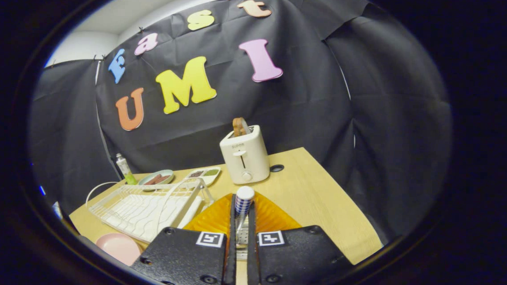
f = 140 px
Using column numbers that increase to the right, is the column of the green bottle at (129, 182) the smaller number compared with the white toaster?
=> yes
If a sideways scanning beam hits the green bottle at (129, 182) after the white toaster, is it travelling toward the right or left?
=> left
